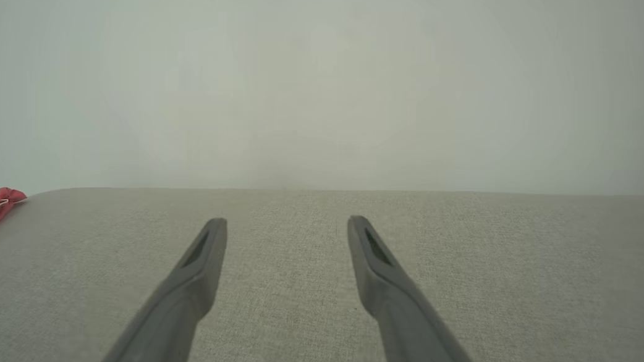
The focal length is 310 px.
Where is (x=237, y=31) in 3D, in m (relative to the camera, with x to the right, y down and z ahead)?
(-0.130, -0.227, 0.480)

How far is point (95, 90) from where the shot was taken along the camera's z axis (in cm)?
57.4

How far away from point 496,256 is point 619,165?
1.150ft

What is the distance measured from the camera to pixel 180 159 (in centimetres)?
58.8

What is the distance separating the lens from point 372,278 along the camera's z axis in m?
0.086

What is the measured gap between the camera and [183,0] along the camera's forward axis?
18.90 inches

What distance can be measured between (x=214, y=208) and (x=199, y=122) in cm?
26.7

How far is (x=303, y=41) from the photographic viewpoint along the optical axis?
465 millimetres

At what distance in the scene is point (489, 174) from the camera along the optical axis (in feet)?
1.552

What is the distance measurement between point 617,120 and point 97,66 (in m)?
0.820

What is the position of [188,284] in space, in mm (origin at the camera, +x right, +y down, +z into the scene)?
(-35, 27, 76)

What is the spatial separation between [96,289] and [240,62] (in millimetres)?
391

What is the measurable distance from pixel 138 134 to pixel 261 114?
0.271 meters

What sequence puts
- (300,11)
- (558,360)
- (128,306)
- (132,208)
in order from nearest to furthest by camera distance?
(558,360) < (128,306) < (132,208) < (300,11)

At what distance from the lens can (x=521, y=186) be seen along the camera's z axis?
0.467 meters

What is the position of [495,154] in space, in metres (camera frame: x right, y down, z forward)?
(0.250, -0.038, 0.461)

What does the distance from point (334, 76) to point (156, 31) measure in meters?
0.307

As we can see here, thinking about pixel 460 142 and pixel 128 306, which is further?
pixel 460 142

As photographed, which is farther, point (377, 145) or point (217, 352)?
point (377, 145)

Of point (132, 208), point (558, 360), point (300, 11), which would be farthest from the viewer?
point (300, 11)

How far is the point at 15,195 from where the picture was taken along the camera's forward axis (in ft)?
1.407

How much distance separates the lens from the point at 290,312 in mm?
188
